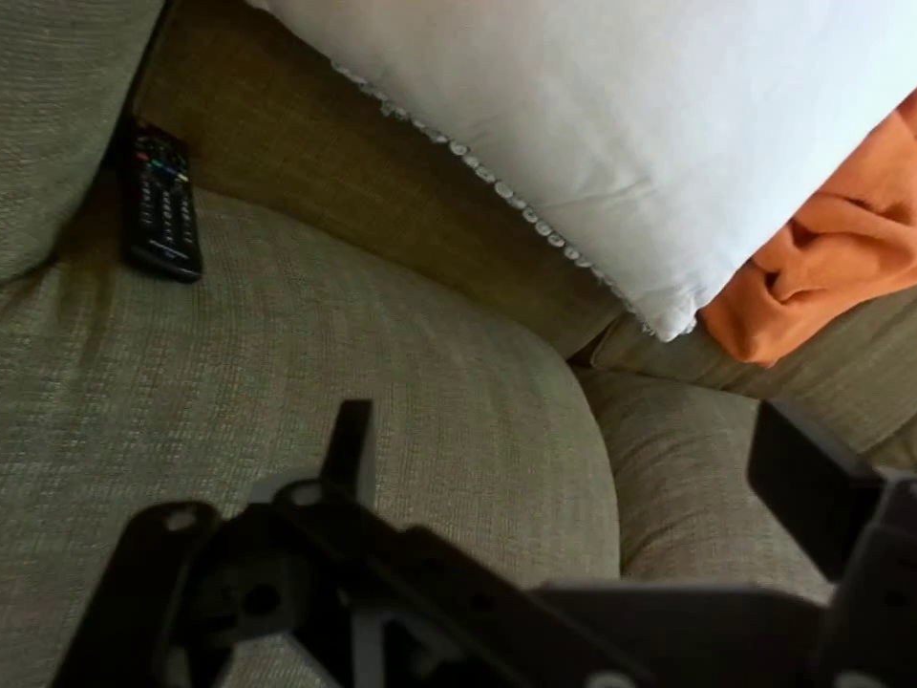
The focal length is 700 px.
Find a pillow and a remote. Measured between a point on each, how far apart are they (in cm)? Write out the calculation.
Pillow: pixel (656, 120), depth ≈ 48.4 cm
Remote: pixel (159, 213), depth ≈ 47.2 cm
Gap across the image ≈ 34.5 cm
Depth gap = 48.4 - 47.2 = 1.2 cm
Straight-line distance = sqrt(gap across the image^2 + depth gap^2) = sqrt(34.5^2 + 1.2^2) = 34.5 cm
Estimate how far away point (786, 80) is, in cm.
49.0
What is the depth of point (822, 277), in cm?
61.8
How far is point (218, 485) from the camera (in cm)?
41.6
